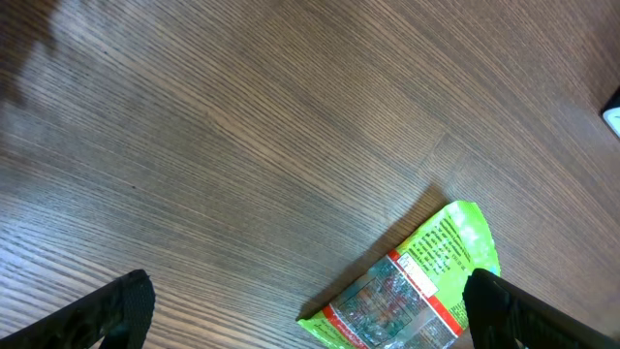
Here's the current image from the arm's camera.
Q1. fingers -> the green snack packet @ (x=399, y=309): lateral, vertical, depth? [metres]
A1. right: 0.077 meters; down: 0.153 meters; forward: 0.123 meters

